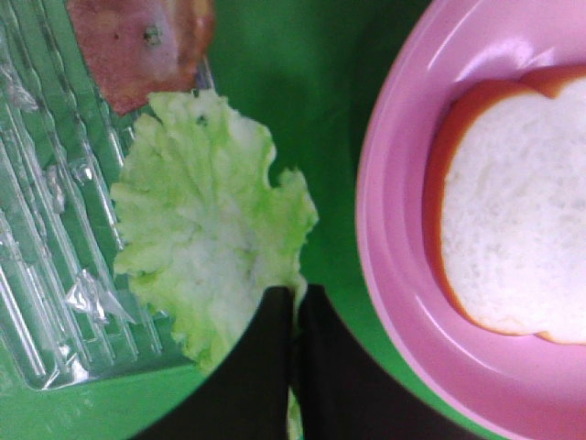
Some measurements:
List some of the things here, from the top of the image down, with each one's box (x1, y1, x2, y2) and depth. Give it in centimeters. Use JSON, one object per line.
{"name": "pink plate", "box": [356, 0, 586, 440], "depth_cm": 18.5}
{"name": "clear plastic tray", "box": [0, 0, 187, 390], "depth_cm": 19.7}
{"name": "ham slice", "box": [67, 0, 214, 115], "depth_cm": 16.2}
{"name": "white bread slice", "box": [423, 66, 586, 344], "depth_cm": 15.5}

